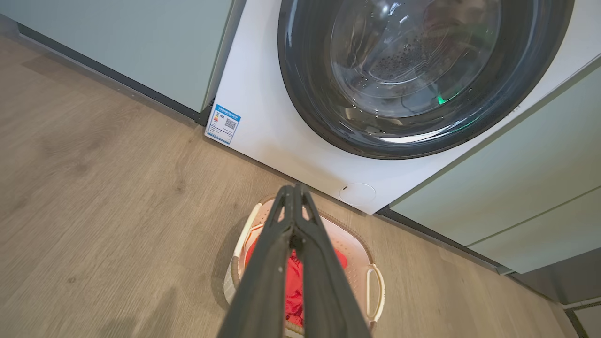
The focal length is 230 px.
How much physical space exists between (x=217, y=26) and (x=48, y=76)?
0.496m

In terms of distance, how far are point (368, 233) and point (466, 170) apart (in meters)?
0.352

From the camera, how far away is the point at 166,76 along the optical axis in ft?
1.811

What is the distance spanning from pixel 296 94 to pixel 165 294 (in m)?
0.458

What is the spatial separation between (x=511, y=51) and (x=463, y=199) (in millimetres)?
468

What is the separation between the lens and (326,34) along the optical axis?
0.432 metres

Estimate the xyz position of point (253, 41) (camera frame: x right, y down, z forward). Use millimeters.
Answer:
(-92, -240, 456)

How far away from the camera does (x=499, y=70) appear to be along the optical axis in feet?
1.375

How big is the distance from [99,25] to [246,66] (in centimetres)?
33.9

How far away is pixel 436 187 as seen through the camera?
0.688m

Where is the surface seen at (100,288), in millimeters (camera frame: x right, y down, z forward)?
(-338, 214, 376)

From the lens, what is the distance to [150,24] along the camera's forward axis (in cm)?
46.9

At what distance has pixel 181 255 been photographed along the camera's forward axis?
1.533 ft

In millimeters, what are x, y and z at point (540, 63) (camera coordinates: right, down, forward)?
(424, -175, 385)

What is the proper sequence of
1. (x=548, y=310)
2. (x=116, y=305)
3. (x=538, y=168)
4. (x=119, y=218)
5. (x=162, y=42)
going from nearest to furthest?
(x=116, y=305)
(x=119, y=218)
(x=162, y=42)
(x=538, y=168)
(x=548, y=310)

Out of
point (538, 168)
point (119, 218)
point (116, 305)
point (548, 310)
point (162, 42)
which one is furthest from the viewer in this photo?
point (548, 310)

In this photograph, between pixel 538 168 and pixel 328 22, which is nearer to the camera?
pixel 328 22

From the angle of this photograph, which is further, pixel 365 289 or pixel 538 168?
pixel 538 168

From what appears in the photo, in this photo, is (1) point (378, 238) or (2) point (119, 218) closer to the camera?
(2) point (119, 218)

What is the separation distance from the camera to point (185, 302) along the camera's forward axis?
0.422 metres

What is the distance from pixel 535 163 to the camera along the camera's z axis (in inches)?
23.21

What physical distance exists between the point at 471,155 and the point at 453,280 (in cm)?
56.0

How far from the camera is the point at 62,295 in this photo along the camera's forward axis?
1.136 feet
